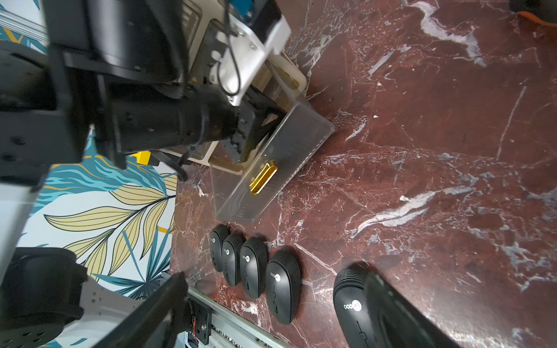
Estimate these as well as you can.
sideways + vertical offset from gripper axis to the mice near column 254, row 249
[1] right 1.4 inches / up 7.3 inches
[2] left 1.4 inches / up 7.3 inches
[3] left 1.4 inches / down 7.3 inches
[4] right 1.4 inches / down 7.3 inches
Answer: 3
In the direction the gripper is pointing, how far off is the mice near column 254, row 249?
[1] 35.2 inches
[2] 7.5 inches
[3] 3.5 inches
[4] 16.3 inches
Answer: 2
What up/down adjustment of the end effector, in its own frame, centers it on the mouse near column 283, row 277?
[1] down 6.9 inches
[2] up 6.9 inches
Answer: 1
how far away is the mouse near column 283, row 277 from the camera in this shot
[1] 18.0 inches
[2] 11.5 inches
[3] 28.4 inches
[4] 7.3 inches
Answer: 2
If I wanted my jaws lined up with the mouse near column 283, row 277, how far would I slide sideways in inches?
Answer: right 0.5 inches
